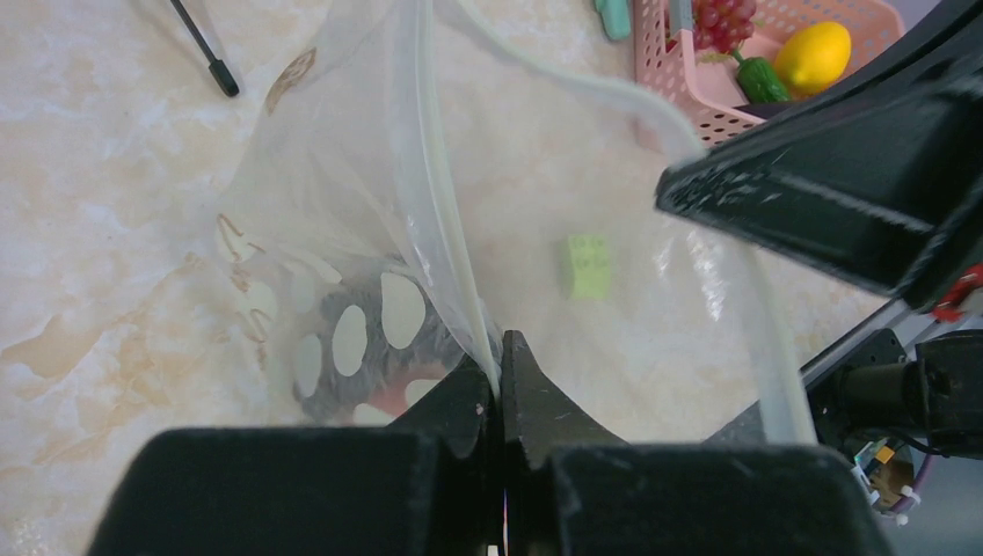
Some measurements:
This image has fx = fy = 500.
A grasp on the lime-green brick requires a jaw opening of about 3.5 cm.
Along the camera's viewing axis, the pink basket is 38.0 cm out.
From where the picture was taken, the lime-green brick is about 38.2 cm away.
